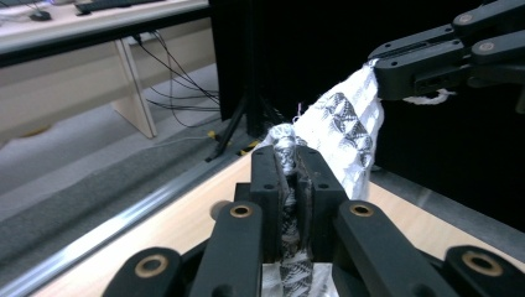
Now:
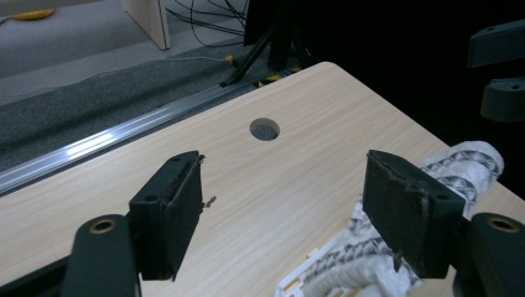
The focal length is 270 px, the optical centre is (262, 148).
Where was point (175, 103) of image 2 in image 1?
[165, 186]
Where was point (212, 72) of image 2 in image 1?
[197, 149]
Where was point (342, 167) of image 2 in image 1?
hidden
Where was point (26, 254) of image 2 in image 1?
out of view
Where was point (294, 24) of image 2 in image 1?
[261, 95]
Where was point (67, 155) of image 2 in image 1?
[65, 257]
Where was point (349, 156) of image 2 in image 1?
hidden
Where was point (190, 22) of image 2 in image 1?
[171, 109]
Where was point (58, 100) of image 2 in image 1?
[56, 205]
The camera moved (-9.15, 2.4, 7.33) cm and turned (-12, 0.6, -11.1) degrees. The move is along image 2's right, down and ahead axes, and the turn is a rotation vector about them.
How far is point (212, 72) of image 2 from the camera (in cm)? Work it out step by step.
Match in image 1: (197, 149)
Lens distortion: small
Corrected for the turn = (197, 149) rotated by (12, -0.6, 11.1) degrees = (199, 79)
Parallax in x = 199 - 212 = -13 px
Pixels from centre = 199 - 262 = -63 px
Depth = (focal length * move right - pixels from centre * move ahead) / parallax = (270 * (-9.15) - (-63) * 7.33) / (-13) = (-2470.5 - (-461.79)) / (-13) = -2008.71 / (-13) = 154.5 cm
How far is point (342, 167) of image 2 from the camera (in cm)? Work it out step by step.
Match in image 1: hidden, so can't triangulate
Estimated depth ~ 40.6 cm
